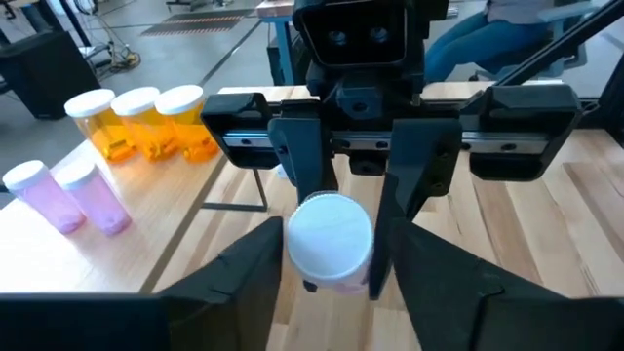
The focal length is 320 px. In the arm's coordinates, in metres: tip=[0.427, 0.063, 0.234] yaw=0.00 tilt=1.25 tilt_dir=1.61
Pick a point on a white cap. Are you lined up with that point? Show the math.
White cap: pixel (88, 103)
Going straight down, the gripper lands at: (343, 233)
Error right in the picture ≈ -0.236 m
Error up in the picture ≈ 0.211 m
Picture right, in the arm's axes = (cos(yaw), sin(yaw)) = (cos(0.00), sin(0.00)) = (1.000, 0.000)
Picture up, in the arm's axes = (-sin(yaw), cos(yaw)) = (0.000, 1.000)
Move = error right × picture right + error up × picture up = -0.236 × (1.000, 0.000) + 0.211 × (0.000, 1.000) = (-0.236, 0.211) m
Target = tip + move = (0.427, 0.063) + (-0.236, 0.211) = (0.191, 0.274) m
Length of the move = √((-0.236)² + 0.211²) = 0.317 m
Lined up (within 0.02 m)? 0.317 ≥ 0.02, so no
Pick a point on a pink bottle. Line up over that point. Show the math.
Pink bottle: pixel (81, 179)
Going straight down, the gripper lands at: (343, 233)
Error right in the picture ≈ -0.184 m
Error up in the picture ≈ 0.102 m
Picture right, in the arm's axes = (cos(yaw), sin(yaw)) = (cos(0.00), sin(0.00)) = (1.000, 0.000)
Picture up, in the arm's axes = (-sin(yaw), cos(yaw)) = (0.000, 1.000)
Move = error right × picture right + error up × picture up = -0.184 × (1.000, 0.000) + 0.102 × (0.000, 1.000) = (-0.184, 0.102) m
Target = tip + move = (0.427, 0.063) + (-0.184, 0.102) = (0.243, 0.165) m
Length of the move = √((-0.184)² + 0.102²) = 0.210 m
Already lined up (within 0.02 m)? 0.210 ≥ 0.02, so no
